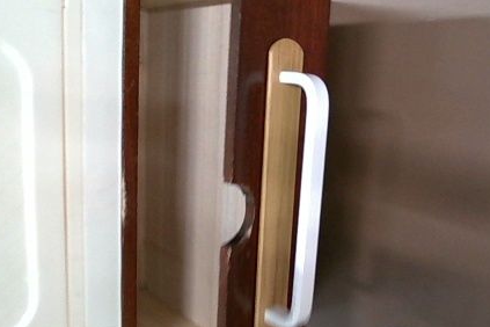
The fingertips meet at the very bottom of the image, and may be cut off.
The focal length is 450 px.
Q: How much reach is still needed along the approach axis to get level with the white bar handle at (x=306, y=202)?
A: 11.6 centimeters
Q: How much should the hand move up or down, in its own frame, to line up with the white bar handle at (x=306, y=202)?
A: 1.5 centimeters up
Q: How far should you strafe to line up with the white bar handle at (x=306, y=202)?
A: 2.5 centimeters to the right
